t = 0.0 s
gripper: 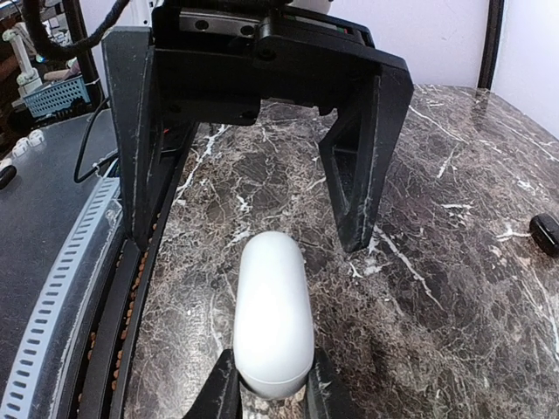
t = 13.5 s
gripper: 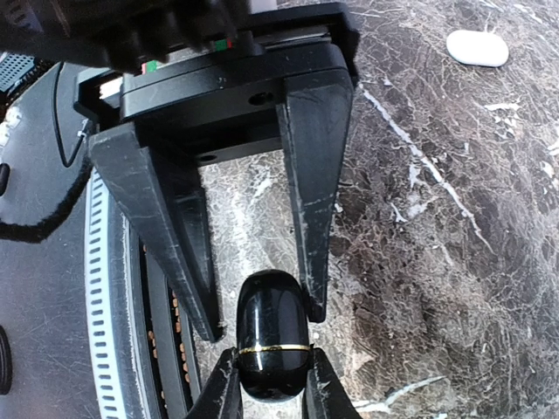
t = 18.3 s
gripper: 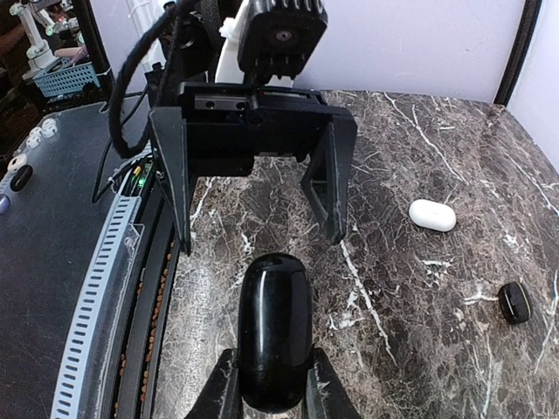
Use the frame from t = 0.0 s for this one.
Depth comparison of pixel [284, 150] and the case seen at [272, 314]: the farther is pixel [284, 150].
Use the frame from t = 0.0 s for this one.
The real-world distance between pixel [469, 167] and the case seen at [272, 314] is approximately 38.0 centimeters.
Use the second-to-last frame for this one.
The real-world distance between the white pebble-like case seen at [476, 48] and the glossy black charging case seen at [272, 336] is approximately 30.4 centimeters.
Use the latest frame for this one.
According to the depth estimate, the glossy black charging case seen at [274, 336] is 7.6 centimeters from the camera.
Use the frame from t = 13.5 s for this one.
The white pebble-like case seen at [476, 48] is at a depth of 21.1 centimeters.
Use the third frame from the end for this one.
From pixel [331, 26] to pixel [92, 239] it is 30.6 centimeters.
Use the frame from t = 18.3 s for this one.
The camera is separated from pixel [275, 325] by 7.7 centimeters.
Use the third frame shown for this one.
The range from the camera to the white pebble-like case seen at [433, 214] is 34.7 centimeters.
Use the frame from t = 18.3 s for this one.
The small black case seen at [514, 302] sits 25.6 centimeters from the camera.
